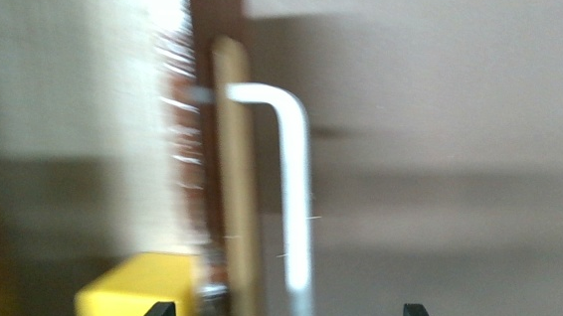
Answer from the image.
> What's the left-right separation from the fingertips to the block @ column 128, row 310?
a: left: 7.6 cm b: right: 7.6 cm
a
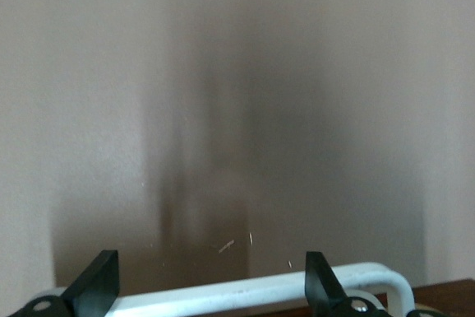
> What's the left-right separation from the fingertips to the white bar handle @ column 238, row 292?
Right: 1.3 cm
